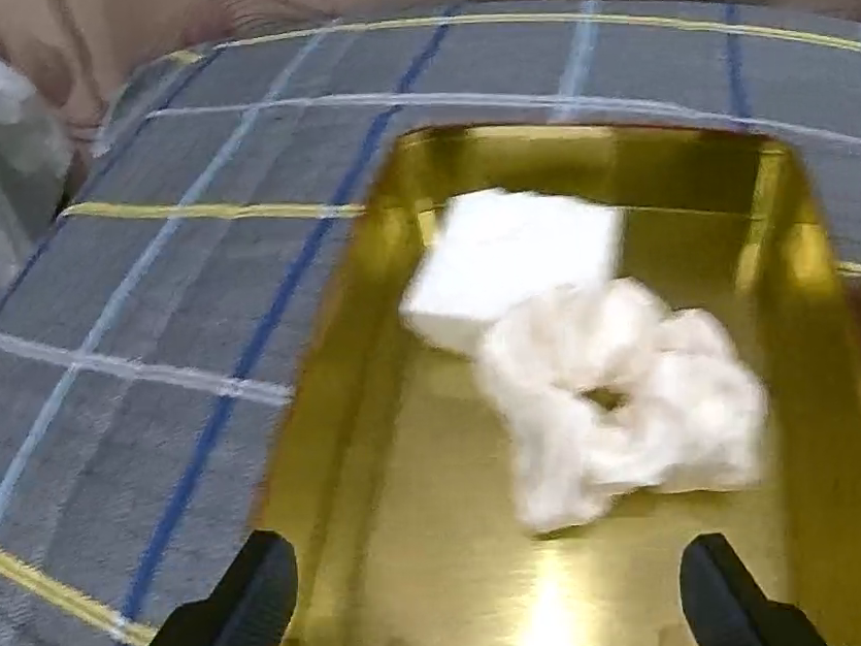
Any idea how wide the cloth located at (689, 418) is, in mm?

That'd be about 82 mm.

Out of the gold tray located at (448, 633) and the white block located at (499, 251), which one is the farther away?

That would be the white block.

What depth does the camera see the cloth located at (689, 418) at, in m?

I'd estimate 0.178 m.

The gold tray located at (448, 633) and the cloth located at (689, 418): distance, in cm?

Around 9.8 cm, point to point.

